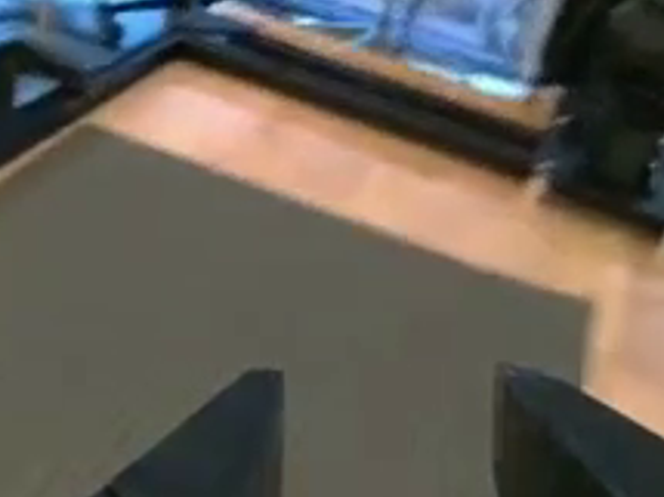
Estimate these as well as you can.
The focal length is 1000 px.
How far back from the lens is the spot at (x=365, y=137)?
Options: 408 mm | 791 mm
791 mm
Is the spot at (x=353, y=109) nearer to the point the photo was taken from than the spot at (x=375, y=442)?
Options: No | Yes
No
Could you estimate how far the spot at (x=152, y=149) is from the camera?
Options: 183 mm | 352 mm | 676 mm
676 mm
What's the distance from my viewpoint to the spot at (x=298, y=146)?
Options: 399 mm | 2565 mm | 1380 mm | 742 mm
742 mm
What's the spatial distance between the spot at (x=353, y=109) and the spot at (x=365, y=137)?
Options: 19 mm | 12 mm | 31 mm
31 mm
